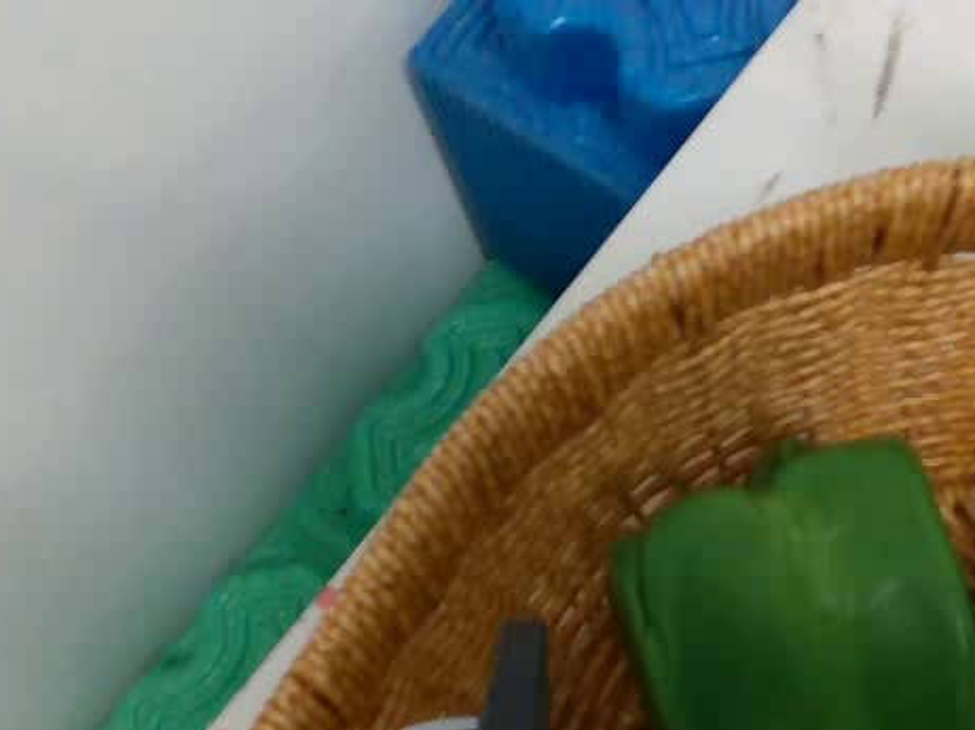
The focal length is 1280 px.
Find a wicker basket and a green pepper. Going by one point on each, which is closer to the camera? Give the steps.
Wicker basket: at (948, 305), depth ~ 24.9 cm
Green pepper: at (794, 608), depth ~ 22.3 cm
Compare the depths: 22.3 < 24.9
Closer: green pepper
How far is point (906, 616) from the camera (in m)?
0.223
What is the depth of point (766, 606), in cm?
22.4
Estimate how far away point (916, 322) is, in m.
0.250
